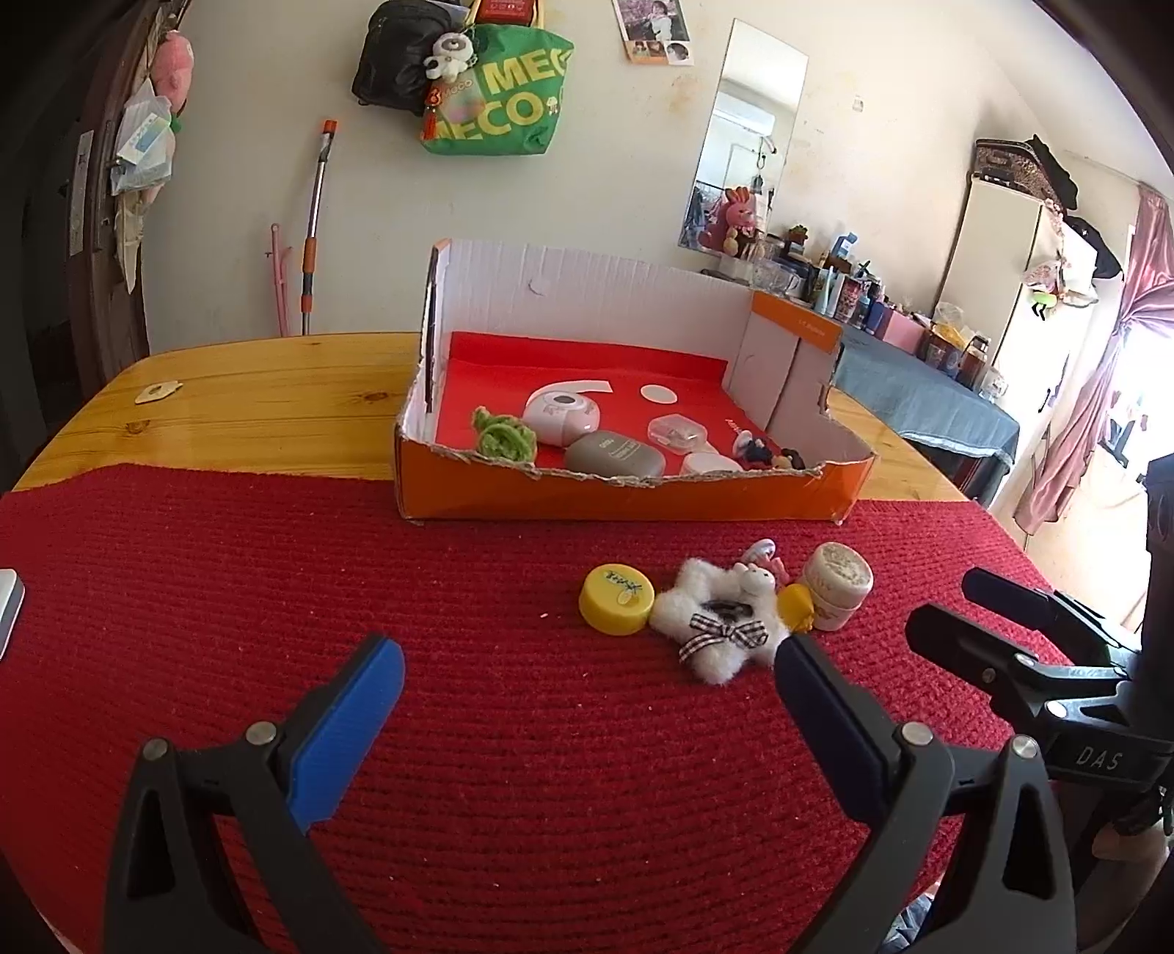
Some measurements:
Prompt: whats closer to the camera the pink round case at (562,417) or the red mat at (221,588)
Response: red mat

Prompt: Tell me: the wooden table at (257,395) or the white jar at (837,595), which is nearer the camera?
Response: white jar

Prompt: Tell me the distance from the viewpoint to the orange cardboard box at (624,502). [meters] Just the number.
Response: 0.213

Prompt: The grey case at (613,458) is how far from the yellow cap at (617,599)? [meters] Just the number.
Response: 0.084

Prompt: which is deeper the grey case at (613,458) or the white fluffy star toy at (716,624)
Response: grey case

